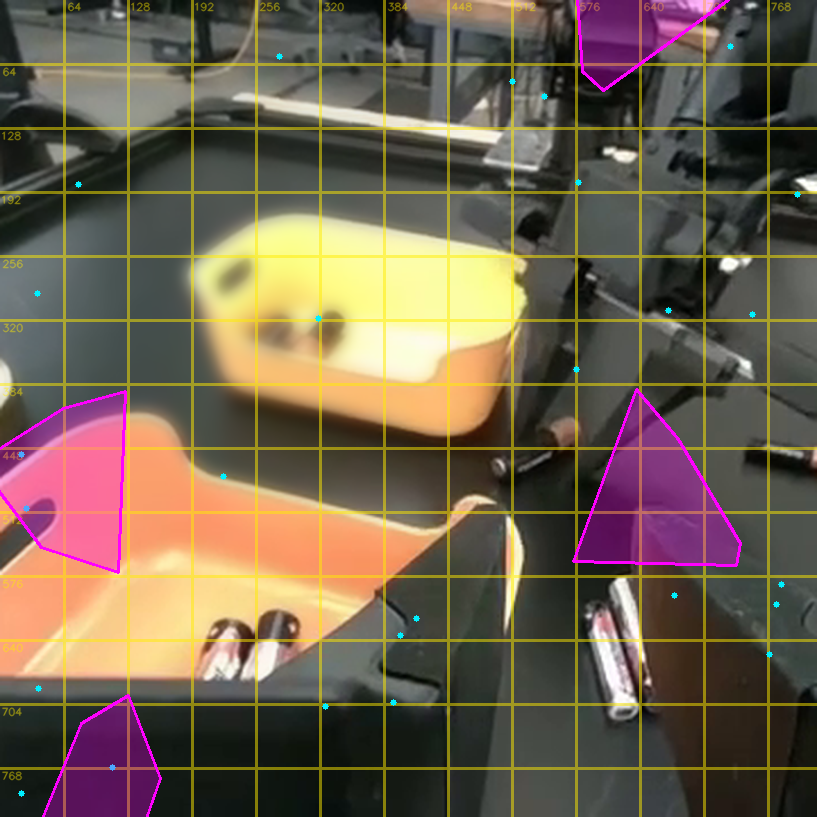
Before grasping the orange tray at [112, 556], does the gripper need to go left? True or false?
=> true
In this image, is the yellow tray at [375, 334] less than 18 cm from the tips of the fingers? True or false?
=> false
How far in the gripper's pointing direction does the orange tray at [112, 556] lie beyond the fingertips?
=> 13.8 cm
